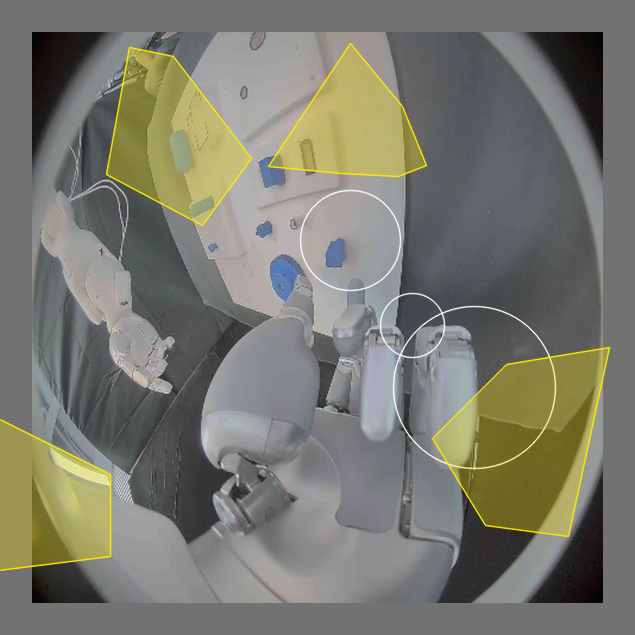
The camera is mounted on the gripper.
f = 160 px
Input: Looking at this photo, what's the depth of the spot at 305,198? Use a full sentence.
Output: The distance between the camera and the spot at 305,198 comes out to 5.7 inches.
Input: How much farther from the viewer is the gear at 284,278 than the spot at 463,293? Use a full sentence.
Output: Seen from the camera, the gear at 284,278 lies further off than the spot at 463,293 by about 3.5 inches.
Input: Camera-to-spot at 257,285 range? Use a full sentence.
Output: The scene depth at the spot at 257,285 is 11.4 inches.
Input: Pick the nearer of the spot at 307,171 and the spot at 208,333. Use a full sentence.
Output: In the depth comparison of the spot at 307,171 and the spot at 208,333, the closer one is the spot at 307,171.
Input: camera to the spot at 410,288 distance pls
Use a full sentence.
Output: The spot at 410,288 appears at a camera distance of 5.7 inches.
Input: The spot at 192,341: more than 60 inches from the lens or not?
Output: nope
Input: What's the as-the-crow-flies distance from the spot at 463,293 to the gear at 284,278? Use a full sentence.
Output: distance from the spot at 463,293 to the gear at 284,278 is roughly 7.9 inches
